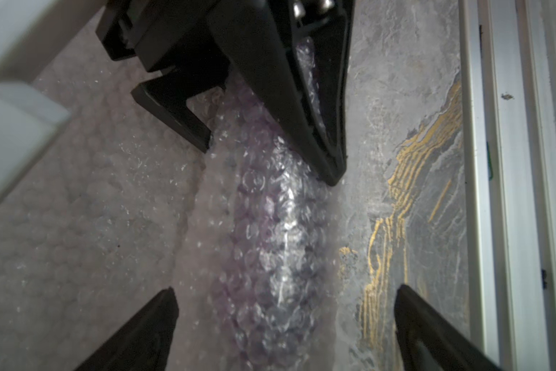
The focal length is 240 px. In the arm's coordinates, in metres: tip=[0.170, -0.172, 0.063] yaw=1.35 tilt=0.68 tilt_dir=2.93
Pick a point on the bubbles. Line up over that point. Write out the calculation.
Bubbles: pixel (275, 256)
Where the gripper would land: (284, 297)
Error right in the picture ≈ -0.003 m
Error up in the picture ≈ 0.015 m
Picture right, in the arm's axes = (cos(yaw), sin(yaw)) = (cos(1.35), sin(1.35)) = (0.219, 0.976)
Picture up, in the arm's axes = (-sin(yaw), cos(yaw)) = (-0.976, 0.219)
Move = error right * picture right + error up * picture up = -0.003 * (0.219, 0.976) + 0.015 * (-0.976, 0.219) = (-0.015, 0.000) m
Goal = tip + move = (0.170, -0.172) + (-0.015, 0.000) = (0.155, -0.172) m
Distance to move = sqrt((-0.015)^2 + 0.000^2) = 0.015 m
Lined up before the move (within 0.02 m)? 0.015 < 0.02, so yes
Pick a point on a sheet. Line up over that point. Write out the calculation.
Sheet: pixel (75, 200)
Where the gripper would land: (284, 297)
Error right in the picture ≈ -0.132 m
Error up in the picture ≈ 0.038 m
Picture right, in the arm's axes = (cos(yaw), sin(yaw)) = (cos(1.35), sin(1.35)) = (0.219, 0.976)
Picture up, in the arm's axes = (-sin(yaw), cos(yaw)) = (-0.976, 0.219)
Move = error right * picture right + error up * picture up = -0.132 * (0.219, 0.976) + 0.038 * (-0.976, 0.219) = (-0.066, -0.121) m
Goal = tip + move = (0.170, -0.172) + (-0.066, -0.121) = (0.104, -0.293) m
Distance to move = sqrt((-0.066)^2 + (-0.121)^2) = 0.138 m
Lined up before the move (within 0.02 m)? 0.138 >= 0.02, so no
